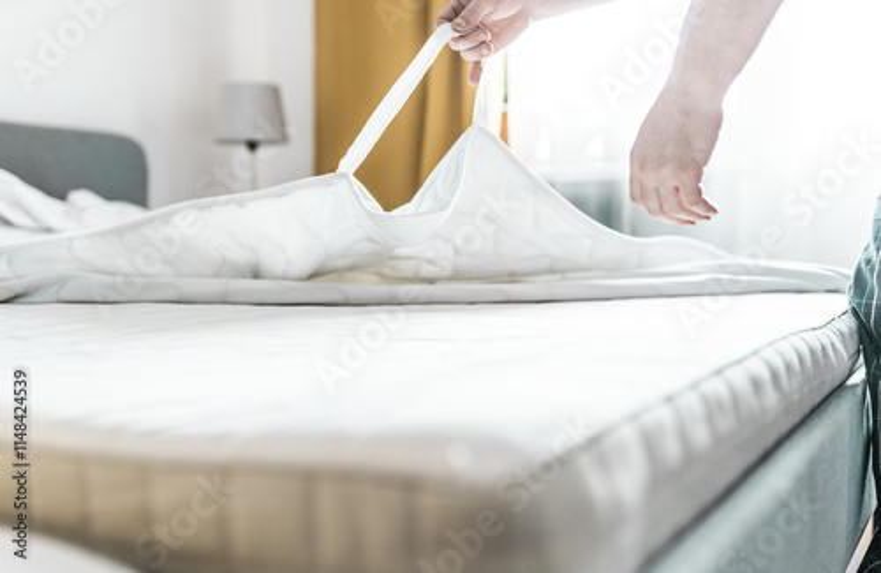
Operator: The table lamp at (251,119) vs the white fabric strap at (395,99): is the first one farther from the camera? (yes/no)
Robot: yes
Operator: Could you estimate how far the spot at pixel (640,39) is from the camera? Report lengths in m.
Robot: 3.600 meters
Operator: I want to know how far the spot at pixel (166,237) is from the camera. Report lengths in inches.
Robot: 67.7 inches
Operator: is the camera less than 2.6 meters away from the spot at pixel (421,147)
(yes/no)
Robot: no
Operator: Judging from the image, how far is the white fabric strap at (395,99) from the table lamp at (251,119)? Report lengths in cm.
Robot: 248.0 centimeters
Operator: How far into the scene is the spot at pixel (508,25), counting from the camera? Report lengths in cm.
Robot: 212.5 centimeters
